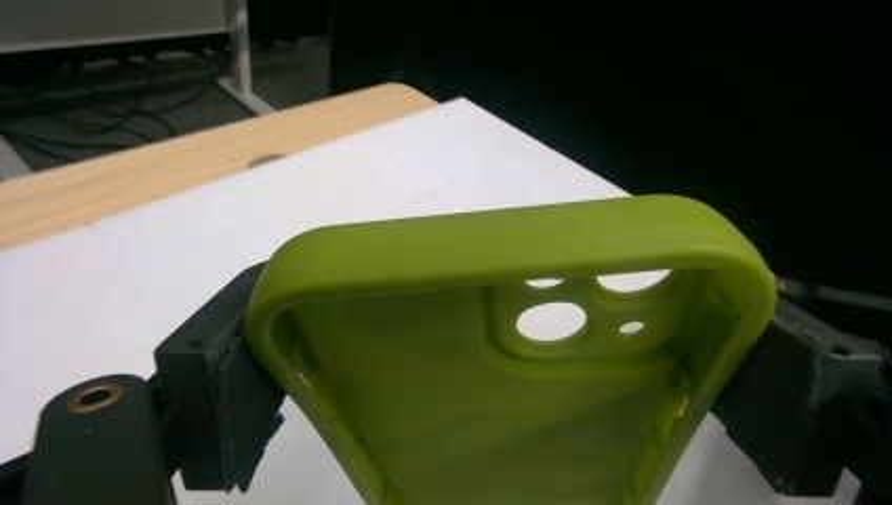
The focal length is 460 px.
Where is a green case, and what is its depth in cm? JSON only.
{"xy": [465, 413], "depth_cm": 9.4}
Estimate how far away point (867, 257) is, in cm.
62.2
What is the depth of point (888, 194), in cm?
58.6
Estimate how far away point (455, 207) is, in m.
0.39
